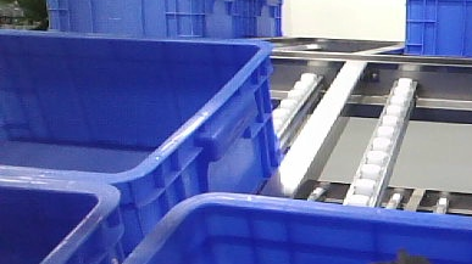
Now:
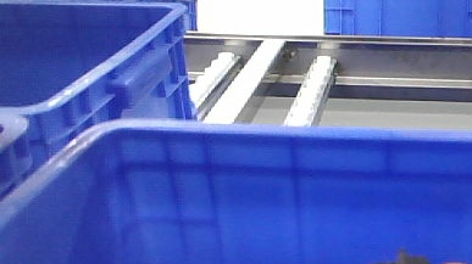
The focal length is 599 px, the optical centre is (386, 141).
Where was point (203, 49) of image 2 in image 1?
[287, 69]
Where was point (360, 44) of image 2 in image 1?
[442, 66]
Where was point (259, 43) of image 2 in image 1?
[341, 64]
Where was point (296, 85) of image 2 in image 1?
[378, 107]
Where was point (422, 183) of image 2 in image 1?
out of view
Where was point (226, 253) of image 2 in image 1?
out of view
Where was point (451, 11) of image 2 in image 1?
out of view
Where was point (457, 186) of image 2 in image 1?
out of view
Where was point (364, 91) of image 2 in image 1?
[444, 115]
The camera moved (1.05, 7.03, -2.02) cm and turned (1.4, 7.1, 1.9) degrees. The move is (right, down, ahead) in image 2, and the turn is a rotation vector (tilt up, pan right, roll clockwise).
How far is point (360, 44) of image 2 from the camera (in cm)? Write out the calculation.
In image 1: (442, 66)
Lens distortion: small
Without the rotation = (442, 66) rotated by (-1.4, -7.1, -1.9) degrees = (365, 81)
Disparity in y = 81 − 44 = 37 px
Pixels from centre = 81 − 141 = -60 px
Depth = (focal length × move down − pixels from centre × move ahead) / disparity = (599 × 7.03 − (-60) × (-2.02)) / 37 = (4210.97 − 121.2) / 37 = 4089.77 / 37 = 110.5 cm
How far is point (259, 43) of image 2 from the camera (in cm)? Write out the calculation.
In image 1: (341, 64)
Lens distortion: small
Without the rotation = (341, 64) rotated by (-1.4, -7.1, -1.9) degrees = (263, 80)
Disparity in y = 80 − 43 = 37 px
Pixels from centre = 80 − 141 = -61 px
Depth = (focal length × move down − pixels from centre × move ahead) / disparity = (599 × 7.03 − (-61) × (-2.02)) / 37 = (4210.97 − 123.22) / 37 = 4087.75 / 37 = 110.5 cm
